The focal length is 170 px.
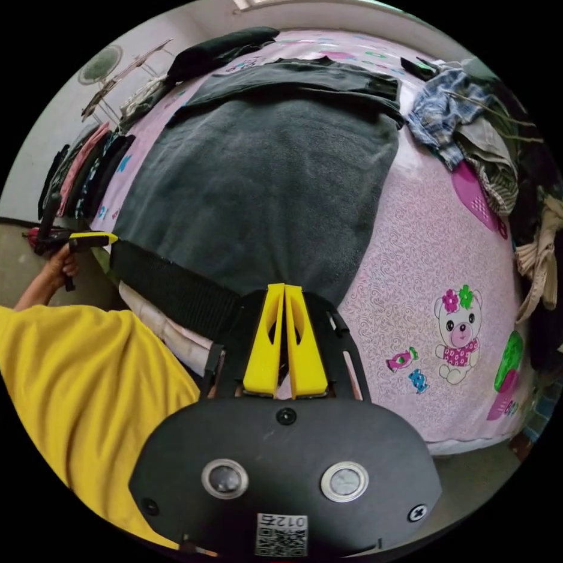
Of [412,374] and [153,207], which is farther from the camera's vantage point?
[153,207]

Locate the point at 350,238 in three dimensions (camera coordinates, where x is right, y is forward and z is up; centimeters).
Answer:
(8.9, 20.5, 5.6)

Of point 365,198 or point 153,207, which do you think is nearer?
point 365,198

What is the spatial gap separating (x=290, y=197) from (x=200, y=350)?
275 mm

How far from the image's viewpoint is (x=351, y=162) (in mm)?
209

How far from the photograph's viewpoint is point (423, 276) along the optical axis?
0.190 metres

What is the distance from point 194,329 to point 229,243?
5.82 inches

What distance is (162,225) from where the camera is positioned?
0.891 feet

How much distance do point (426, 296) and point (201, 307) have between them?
0.337 meters

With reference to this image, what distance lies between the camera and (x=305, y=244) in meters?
0.218

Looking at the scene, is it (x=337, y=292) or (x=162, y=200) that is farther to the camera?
(x=162, y=200)

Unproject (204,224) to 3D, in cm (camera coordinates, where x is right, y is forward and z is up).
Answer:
(-12.4, 24.7, 9.2)

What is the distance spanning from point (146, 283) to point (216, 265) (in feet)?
0.591

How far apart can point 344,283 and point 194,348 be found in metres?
0.255

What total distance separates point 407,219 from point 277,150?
231 millimetres

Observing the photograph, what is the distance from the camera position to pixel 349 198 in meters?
0.209

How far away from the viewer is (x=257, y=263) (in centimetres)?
22.7

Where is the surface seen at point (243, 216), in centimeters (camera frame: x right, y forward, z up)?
(-5.5, 23.3, 9.5)

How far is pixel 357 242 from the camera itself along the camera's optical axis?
0.201m

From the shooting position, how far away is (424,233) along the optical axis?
0.191 metres

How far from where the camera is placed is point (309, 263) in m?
0.213
